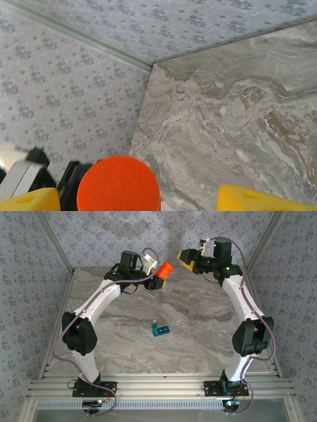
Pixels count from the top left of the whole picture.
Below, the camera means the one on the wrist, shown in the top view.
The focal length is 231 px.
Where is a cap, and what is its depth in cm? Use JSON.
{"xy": [118, 194], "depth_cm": 14.0}
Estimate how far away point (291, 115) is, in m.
0.38
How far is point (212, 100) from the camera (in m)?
0.54
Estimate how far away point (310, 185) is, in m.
0.33
